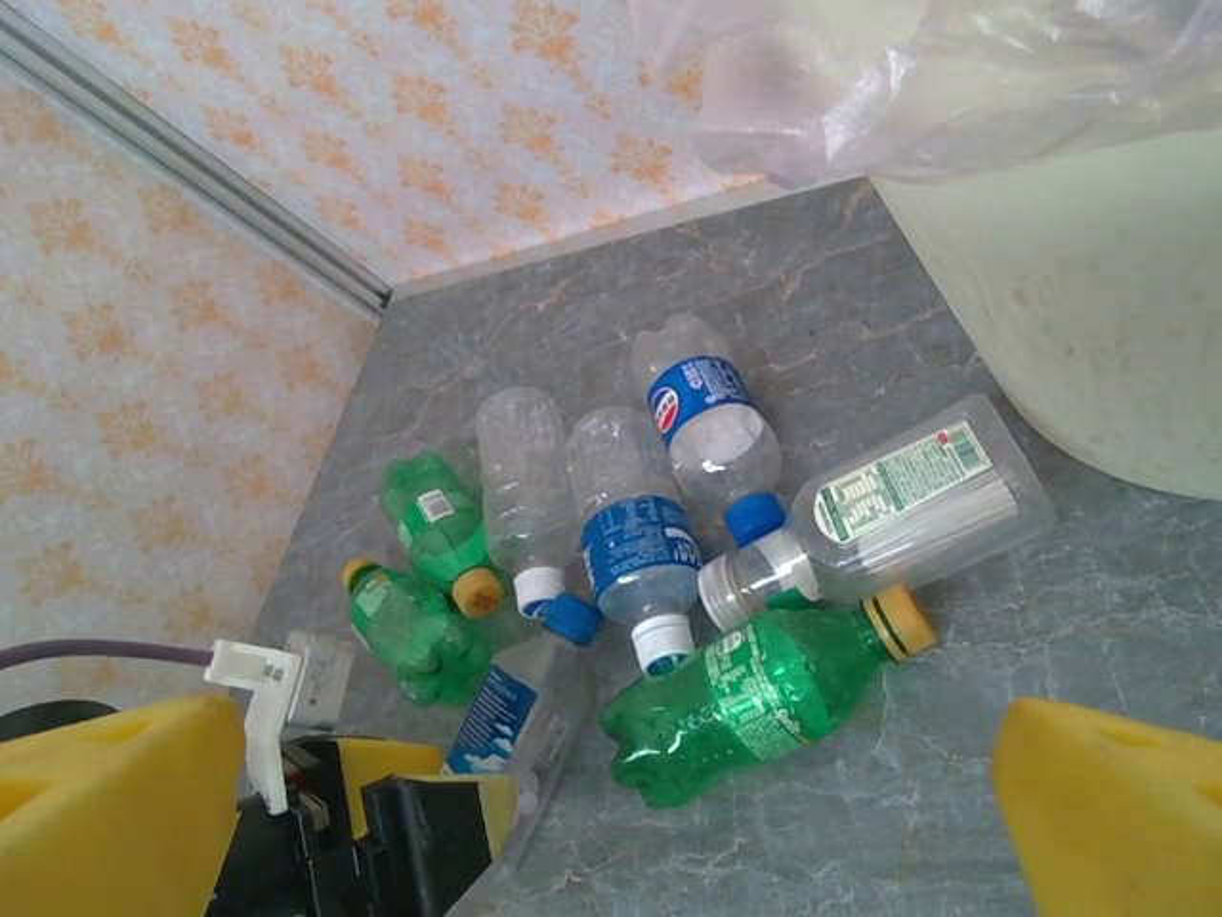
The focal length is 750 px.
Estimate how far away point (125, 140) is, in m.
0.696
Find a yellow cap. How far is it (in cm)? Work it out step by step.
Pixel: (905, 631)
Opposite edges: (882, 591), (917, 652)
Apparent size = √((917 − 882)² + (652 − 591)²) = 70 px
Real size ≈ 2.9 cm
Distance from the camera = focal length × real size / apparent size = 750 × 2.9 / 70 = 31.1 cm
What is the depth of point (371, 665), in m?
0.584
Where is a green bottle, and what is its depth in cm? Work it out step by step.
Pixel: (787, 677)
Opposite edges: (614, 764), (920, 611)
Apparent size = √((920 − 614)² + (764 − 611)²) = 342 px
Real size ≈ 15.8 cm
Distance from the camera = focal length × real size / apparent size = 750 × 15.8 / 342 = 34.6 cm
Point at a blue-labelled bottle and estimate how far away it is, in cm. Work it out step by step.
Pixel: (638, 545)
Opposite edges: (582, 554), (689, 526)
Apparent size = √((689 − 582)² + (554 − 526)²) = 111 px
Real size ≈ 6.3 cm
Distance from the camera = focal length × real size / apparent size = 750 × 6.3 / 111 = 42.6 cm
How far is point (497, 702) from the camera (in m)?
0.413
